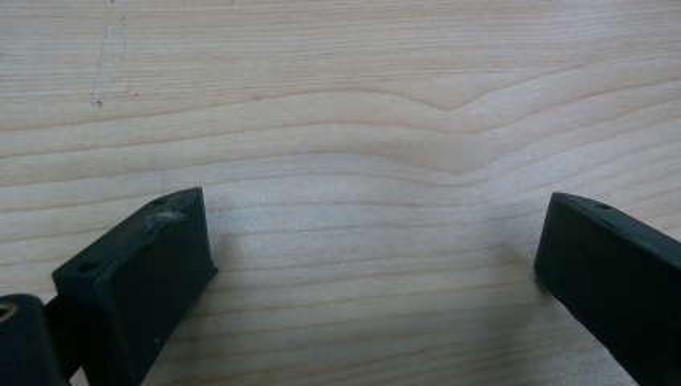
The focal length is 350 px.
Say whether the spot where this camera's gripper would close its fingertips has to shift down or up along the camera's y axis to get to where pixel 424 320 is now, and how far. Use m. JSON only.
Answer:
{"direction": "down", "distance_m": 0.026}

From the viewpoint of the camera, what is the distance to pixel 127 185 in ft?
0.357

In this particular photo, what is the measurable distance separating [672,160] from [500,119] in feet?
0.181

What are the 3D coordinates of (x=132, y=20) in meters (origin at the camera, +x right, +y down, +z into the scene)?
(-0.084, -0.070, 0.140)

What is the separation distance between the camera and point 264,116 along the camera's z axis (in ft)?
0.394

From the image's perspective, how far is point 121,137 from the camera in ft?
0.381

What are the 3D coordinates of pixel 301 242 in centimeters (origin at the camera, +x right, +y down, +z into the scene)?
(-1.1, 1.4, 10.1)

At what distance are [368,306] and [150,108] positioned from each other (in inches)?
3.91

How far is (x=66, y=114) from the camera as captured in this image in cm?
12.0

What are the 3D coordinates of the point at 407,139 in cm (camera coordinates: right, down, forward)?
(2.2, -1.8, 11.6)

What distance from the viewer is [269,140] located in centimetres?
11.6

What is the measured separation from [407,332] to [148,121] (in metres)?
0.107

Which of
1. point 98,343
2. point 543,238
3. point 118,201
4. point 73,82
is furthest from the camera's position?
point 73,82

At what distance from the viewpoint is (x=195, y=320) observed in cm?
9.2

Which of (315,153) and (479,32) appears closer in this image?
(315,153)

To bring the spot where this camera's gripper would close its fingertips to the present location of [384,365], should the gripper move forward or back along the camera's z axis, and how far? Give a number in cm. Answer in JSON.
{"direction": "back", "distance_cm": 2.6}

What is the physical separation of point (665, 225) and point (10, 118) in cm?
21.4

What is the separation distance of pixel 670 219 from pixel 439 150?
0.071 meters

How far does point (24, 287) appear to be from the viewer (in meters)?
0.096

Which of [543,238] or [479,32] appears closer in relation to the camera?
[543,238]

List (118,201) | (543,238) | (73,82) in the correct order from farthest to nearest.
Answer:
(73,82)
(118,201)
(543,238)

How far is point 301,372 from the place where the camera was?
87 millimetres

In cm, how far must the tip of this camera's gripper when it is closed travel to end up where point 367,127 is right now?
3.0

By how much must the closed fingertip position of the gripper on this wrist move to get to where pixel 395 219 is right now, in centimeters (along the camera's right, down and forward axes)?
(0.7, 0.0, -0.9)

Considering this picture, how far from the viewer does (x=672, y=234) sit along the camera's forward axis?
0.102 metres

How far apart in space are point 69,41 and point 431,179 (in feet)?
0.484
